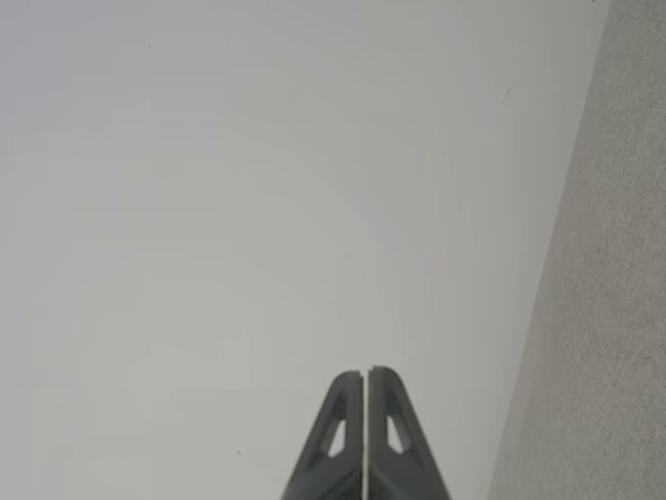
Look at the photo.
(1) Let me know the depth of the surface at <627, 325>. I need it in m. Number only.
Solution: 0.261
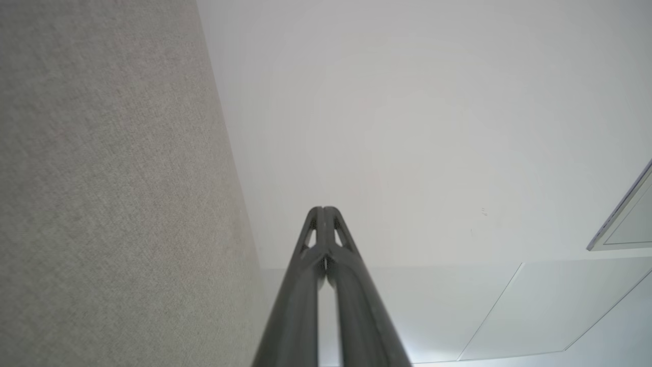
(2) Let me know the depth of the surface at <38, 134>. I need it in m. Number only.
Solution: 0.127
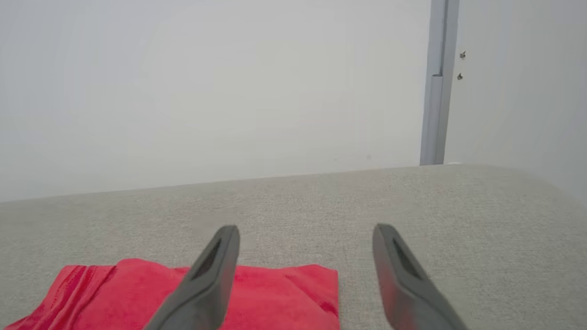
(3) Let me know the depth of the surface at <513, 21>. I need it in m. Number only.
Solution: 0.565
